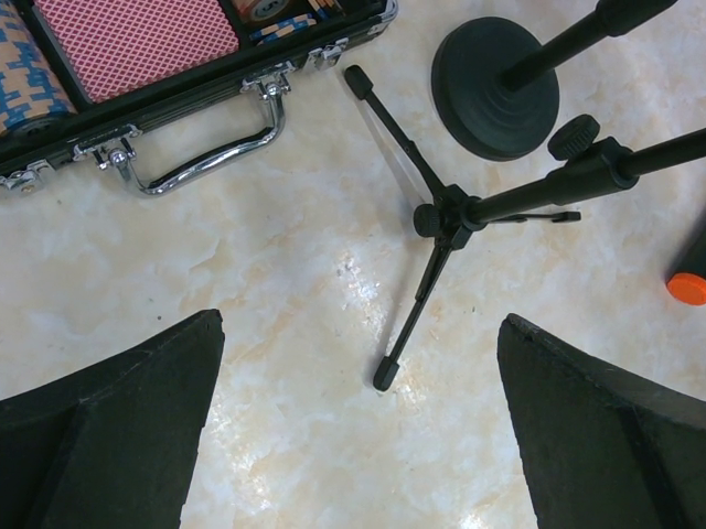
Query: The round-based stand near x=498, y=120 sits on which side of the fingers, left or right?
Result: That's right.
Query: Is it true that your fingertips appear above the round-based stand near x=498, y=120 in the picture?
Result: No.
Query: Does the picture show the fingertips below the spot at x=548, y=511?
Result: No.
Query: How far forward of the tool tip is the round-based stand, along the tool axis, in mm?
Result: Looks like 228 mm.
